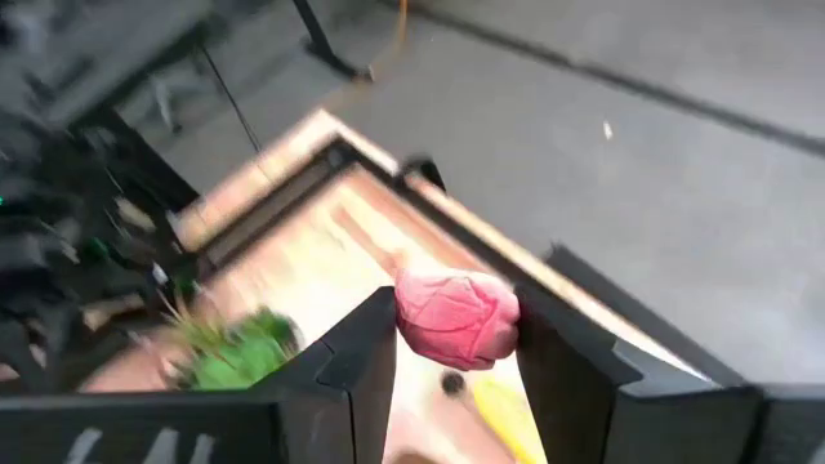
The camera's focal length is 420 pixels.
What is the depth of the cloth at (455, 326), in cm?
9.5
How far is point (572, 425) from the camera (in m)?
0.072
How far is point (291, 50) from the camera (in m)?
2.881
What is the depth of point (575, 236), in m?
1.501
